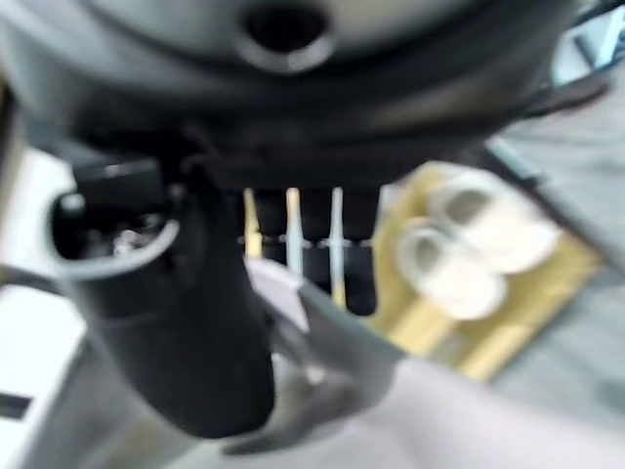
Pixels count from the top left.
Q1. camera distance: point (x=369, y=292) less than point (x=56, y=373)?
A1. no

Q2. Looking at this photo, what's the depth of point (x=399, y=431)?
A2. 0.070 m

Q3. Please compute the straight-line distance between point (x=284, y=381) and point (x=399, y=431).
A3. 0.044 m

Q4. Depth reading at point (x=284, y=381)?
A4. 0.102 m

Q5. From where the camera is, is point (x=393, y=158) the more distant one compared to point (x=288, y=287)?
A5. no

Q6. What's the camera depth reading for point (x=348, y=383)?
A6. 0.087 m

